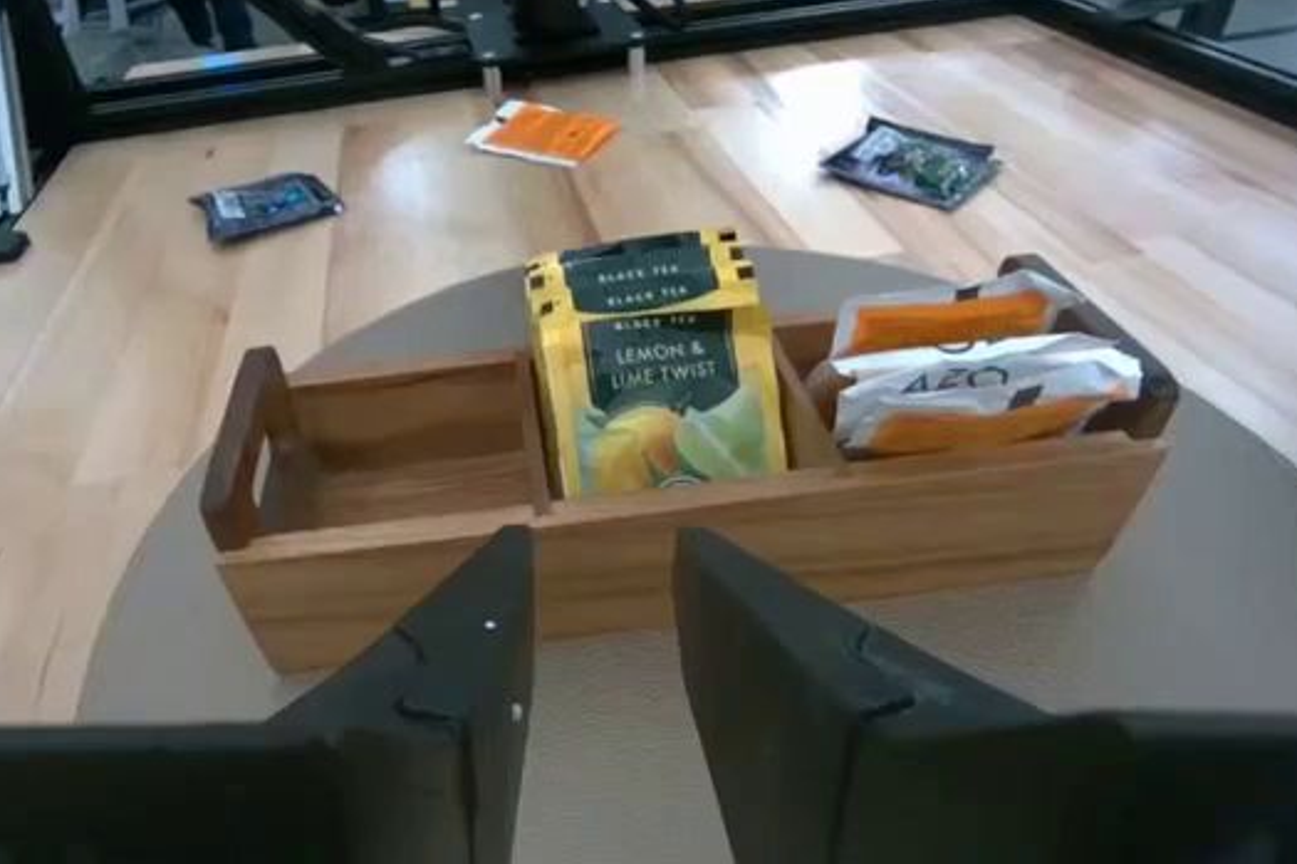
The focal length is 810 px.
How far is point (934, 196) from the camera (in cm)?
40.8
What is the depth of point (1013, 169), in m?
0.428
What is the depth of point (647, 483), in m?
0.228
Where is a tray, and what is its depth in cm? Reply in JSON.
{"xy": [397, 459], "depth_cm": 27.6}
